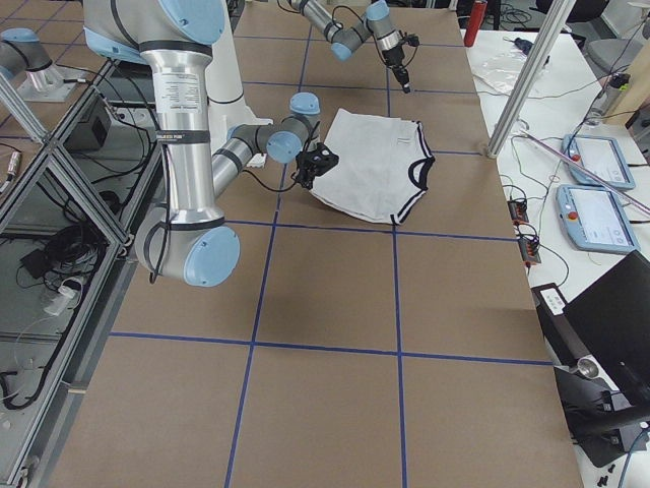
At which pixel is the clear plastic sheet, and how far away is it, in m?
(502, 68), 1.972 m
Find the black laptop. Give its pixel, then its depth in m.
(611, 317), 0.866 m
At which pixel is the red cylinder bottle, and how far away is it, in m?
(476, 17), 1.981 m
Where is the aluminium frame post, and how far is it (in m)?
(558, 16), 1.014 m
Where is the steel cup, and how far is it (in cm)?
(588, 366), 105.3 cm
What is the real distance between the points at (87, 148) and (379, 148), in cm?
205.2
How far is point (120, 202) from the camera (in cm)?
222.7
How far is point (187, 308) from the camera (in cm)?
108.2
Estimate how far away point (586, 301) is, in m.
0.941
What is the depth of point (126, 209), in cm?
220.3
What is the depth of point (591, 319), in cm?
93.6
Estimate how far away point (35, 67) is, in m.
1.608
